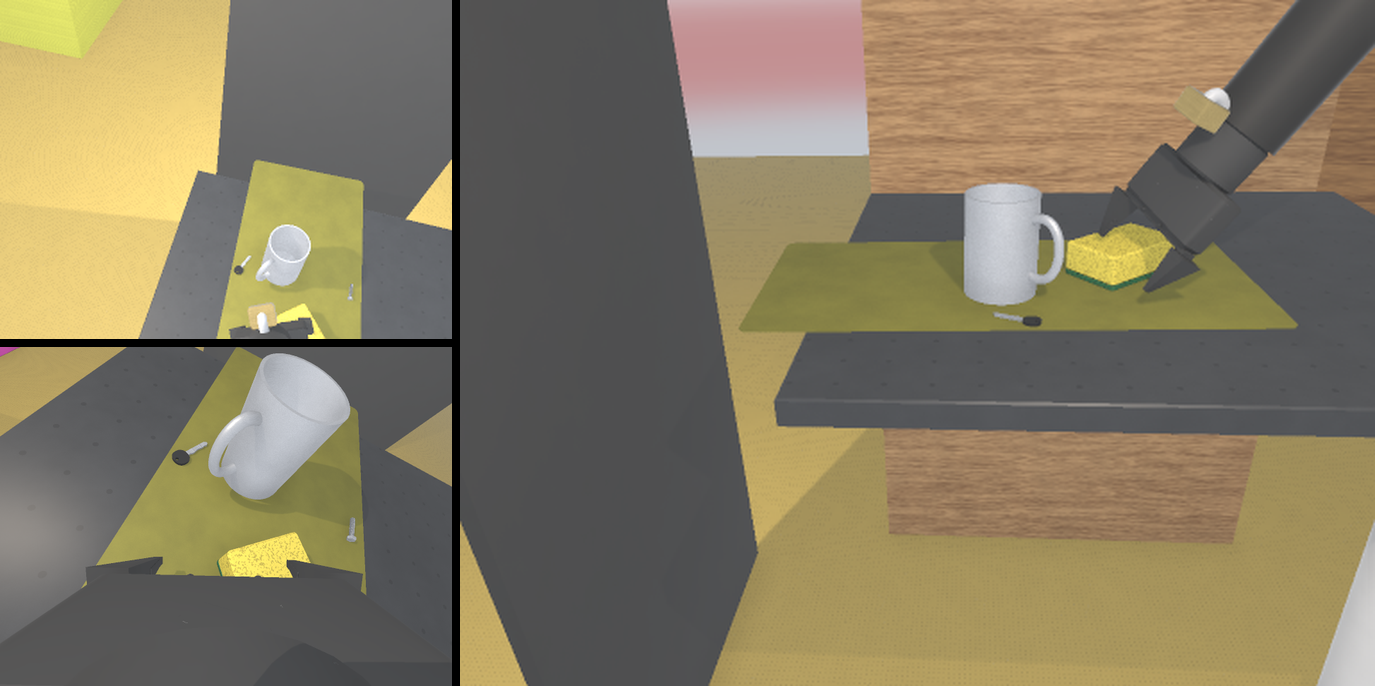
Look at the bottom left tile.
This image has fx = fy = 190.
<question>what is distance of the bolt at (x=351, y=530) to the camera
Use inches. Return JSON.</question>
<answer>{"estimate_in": 9.7}</answer>
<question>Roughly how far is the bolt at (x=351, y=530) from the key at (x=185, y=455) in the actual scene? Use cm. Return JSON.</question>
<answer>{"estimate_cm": 22.7}</answer>
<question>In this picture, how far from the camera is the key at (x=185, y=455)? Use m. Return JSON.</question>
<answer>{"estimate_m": 0.225}</answer>
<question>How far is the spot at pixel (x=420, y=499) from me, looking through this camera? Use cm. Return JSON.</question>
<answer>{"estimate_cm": 33.0}</answer>
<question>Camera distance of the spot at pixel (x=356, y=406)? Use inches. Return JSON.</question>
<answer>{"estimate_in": 22.7}</answer>
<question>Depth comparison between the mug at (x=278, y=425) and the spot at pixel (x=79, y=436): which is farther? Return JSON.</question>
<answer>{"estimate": "spot at pixel (x=79, y=436)"}</answer>
